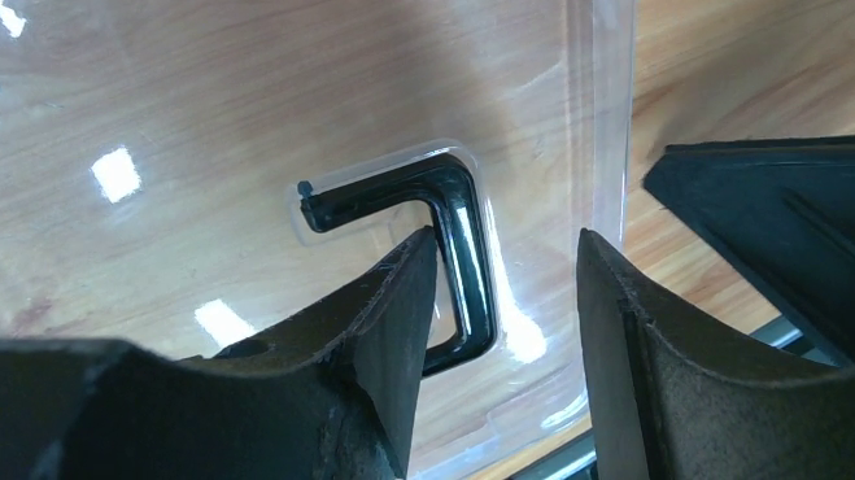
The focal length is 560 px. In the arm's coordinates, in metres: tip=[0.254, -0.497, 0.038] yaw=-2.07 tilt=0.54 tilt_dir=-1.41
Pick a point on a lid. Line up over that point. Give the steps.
Lid: at (248, 26)
Going straight down, the gripper lands at: (490, 222)
Gap right in the picture ≈ -0.049 m
Gap up in the picture ≈ 0.056 m
Picture right, in the arm's axes = (cos(yaw), sin(yaw)) = (cos(-2.07), sin(-2.07)) = (-0.479, -0.878)
Picture up, in the arm's axes = (-sin(yaw), cos(yaw)) = (0.878, -0.479)
Move = gap right × picture right + gap up × picture up = -0.049 × (-0.479, -0.878) + 0.056 × (0.878, -0.479) = (0.073, 0.016) m
Target = tip + move = (0.254, -0.497) + (0.073, 0.016) = (0.327, -0.481) m
Length of the move = √(0.073² + 0.016²) = 0.075 m
Lined up before moving (within 0.02 m)? 0.075 ≥ 0.02, so no
